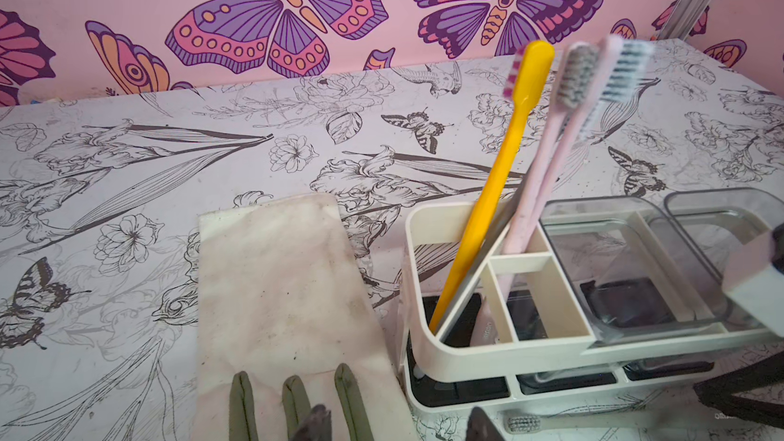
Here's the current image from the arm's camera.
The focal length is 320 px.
In the wrist camera view, aligning the jaws with the yellow brush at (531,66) takes a move of 52 millimeters right and 91 millimeters up.
The fingertips would draw level with the yellow brush after a forward move of 78 millimeters.
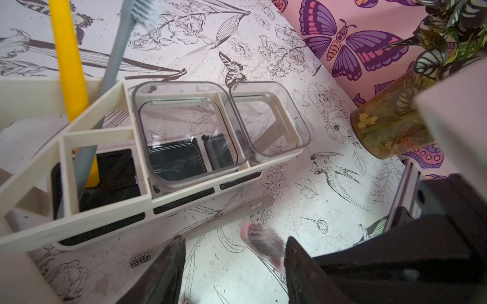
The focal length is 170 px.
In the wrist camera view, aligning the jaws with the yellow brush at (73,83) takes a move of 92 millimeters left and 75 millimeters up.
The fingertips would draw level with the yellow brush after a forward move of 40 millimeters.
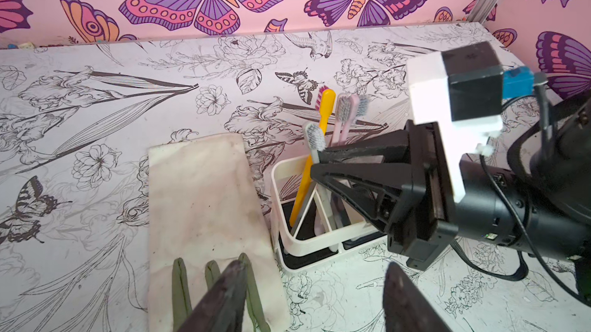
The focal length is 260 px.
In the wrist camera view, aligning the jaws with the yellow brush takes a move of 9 millimeters right and 0 millimeters up.
The fingertips would draw level with the yellow brush after a forward move of 146 millimeters.
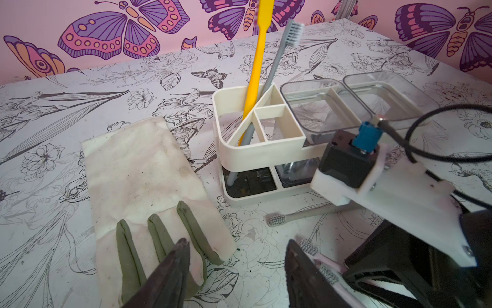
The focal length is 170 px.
In the wrist camera view, aligning the jaws with the grey brush at (293,32) takes a move of 53 millimeters right and 108 millimeters up.
The fingertips would draw level with the yellow brush at (262,37) after a forward move of 120 millimeters.
